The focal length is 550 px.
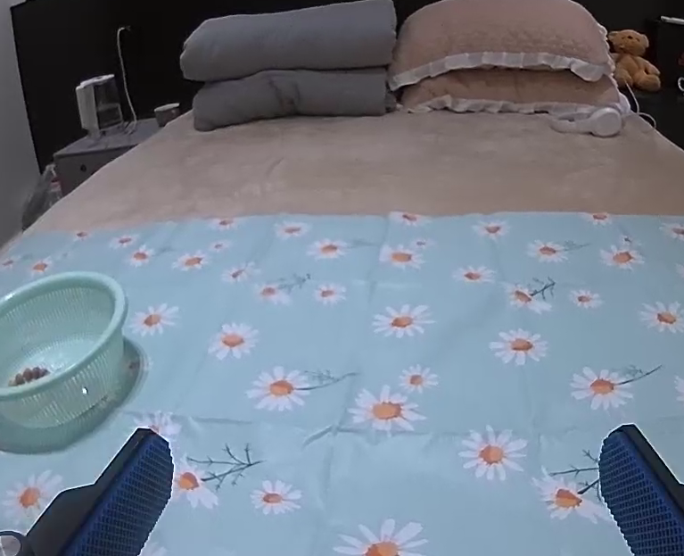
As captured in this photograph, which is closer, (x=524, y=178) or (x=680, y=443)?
(x=680, y=443)

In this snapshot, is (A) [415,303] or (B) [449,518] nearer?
(B) [449,518]

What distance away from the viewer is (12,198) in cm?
215.1

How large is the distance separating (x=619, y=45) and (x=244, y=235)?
1573 mm

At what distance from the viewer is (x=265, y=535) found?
0.372 m

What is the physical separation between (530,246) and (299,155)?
0.660 m

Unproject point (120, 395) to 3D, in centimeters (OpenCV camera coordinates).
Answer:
(-22.8, 12.0, 52.4)

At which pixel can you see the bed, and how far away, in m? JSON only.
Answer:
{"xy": [380, 159], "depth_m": 1.154}

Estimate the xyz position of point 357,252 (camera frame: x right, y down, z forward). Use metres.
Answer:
(0.021, -0.036, 0.761)

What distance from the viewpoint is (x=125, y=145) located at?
1766 mm

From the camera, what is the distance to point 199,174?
118.6 centimetres

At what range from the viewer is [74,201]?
1.135m

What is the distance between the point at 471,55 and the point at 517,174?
2.095ft

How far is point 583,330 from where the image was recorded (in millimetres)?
550

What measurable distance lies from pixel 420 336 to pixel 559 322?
156mm

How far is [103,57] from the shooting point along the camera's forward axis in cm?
200.7

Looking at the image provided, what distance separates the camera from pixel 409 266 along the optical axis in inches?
28.07

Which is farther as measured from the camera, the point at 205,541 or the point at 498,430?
the point at 498,430
